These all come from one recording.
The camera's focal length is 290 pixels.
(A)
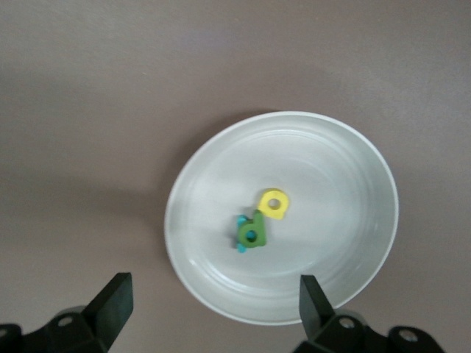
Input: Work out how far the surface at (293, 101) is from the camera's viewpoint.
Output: 23.7 cm or so.
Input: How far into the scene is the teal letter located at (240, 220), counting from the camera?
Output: Around 25.3 cm.
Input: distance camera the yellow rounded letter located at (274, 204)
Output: The yellow rounded letter located at (274, 204) sits about 25.4 cm away.
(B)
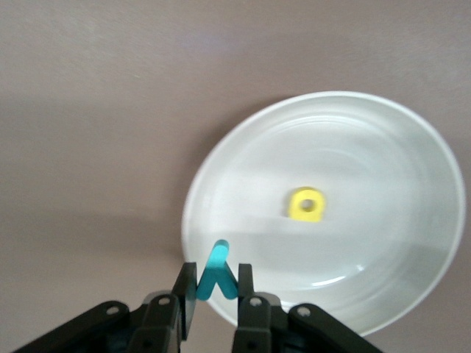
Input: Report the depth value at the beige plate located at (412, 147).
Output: The depth is 19.4 cm.
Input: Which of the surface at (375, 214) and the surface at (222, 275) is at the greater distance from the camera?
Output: Farther: the surface at (375, 214)
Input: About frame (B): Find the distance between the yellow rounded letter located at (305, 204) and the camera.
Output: Somewhere near 21.6 cm.
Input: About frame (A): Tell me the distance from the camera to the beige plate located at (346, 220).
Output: Around 26.4 cm.
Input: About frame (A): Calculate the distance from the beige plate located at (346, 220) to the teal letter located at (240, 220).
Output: Around 9.9 cm.
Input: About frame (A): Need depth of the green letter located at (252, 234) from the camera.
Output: Close to 25.4 cm.
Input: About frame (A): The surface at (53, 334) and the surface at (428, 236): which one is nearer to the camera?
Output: The surface at (53, 334) is the nearer one.
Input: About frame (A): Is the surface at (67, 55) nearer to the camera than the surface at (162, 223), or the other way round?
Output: It looks like the surface at (67, 55) is nearer.
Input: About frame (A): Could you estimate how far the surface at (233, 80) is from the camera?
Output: 22.8 cm, roughly.
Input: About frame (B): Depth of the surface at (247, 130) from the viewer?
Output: 18.3 cm or so.
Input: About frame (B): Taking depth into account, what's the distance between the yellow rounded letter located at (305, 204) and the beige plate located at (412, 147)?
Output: Just about 8.3 cm.
